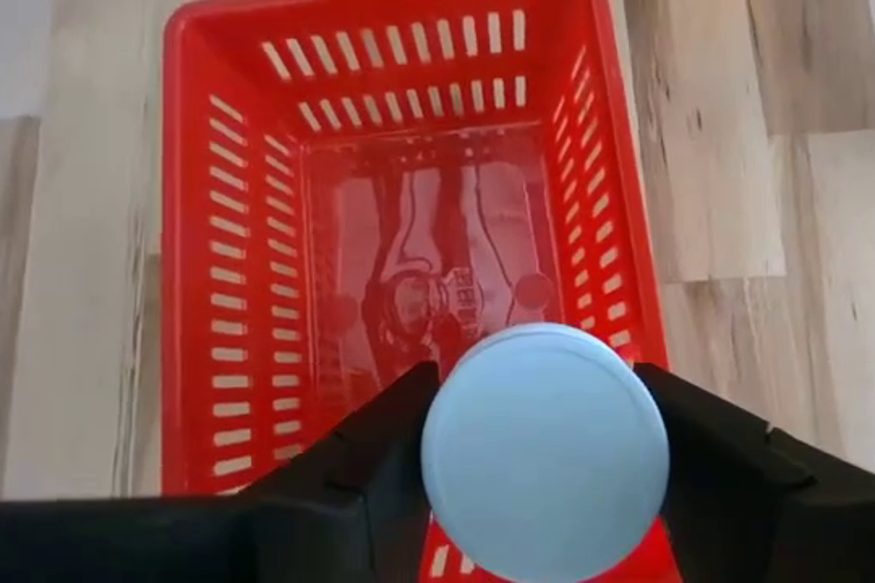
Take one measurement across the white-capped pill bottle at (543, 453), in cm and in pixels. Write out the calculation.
Actual size ≈ 3.7 cm
Opposite edges: (420, 453), (668, 453)
Size in pixels = 668 - 420 = 248 px
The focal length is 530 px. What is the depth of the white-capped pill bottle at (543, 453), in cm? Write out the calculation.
Distance from the camera = focal length × actual size / size in pixels = 530 × 3.7 / 248 = 7.9 cm
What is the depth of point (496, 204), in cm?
17.8
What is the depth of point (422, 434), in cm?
8.1
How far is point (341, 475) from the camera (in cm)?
6.3
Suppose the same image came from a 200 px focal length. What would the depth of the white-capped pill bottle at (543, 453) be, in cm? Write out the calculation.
Distance from the camera = focal length × actual size / size in pixels = 200 × 3.7 / 248 = 3.0 cm
